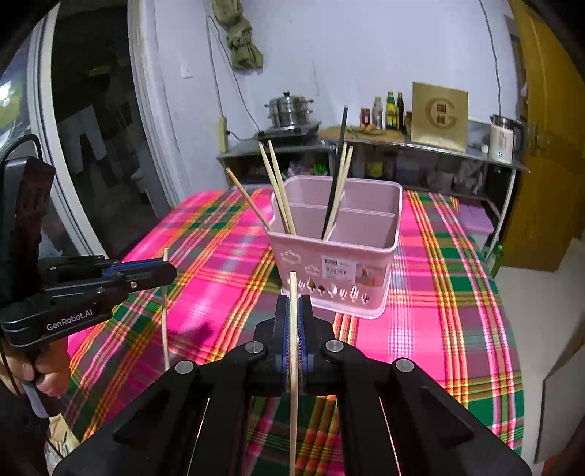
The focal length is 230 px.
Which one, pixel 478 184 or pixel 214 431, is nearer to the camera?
pixel 214 431

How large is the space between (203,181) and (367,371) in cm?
138.1

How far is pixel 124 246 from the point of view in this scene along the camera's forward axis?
187.5 centimetres

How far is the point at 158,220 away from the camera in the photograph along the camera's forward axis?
6.837 ft

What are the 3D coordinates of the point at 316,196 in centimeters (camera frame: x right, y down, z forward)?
(3.5, -6.7, 29.9)

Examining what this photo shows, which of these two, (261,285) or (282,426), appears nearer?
(282,426)

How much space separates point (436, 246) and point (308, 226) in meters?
0.25

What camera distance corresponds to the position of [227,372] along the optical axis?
65 millimetres

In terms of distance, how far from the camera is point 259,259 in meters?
0.39

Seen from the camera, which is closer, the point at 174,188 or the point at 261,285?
the point at 261,285

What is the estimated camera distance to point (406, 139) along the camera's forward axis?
934 millimetres

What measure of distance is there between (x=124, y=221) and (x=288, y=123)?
8.140 ft

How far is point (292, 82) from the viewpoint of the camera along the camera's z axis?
127.7 cm

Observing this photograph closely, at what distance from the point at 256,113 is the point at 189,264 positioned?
60.09 inches

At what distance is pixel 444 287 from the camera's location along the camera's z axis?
0.27 m

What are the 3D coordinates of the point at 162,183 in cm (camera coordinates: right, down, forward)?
(-79.8, -38.9, 120.0)

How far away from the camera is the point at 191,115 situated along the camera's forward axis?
1027 mm

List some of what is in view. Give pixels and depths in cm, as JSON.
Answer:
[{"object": "black chopstick", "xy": [332, 193], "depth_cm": 23.9}, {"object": "counter", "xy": [457, 293], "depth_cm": 25.6}]
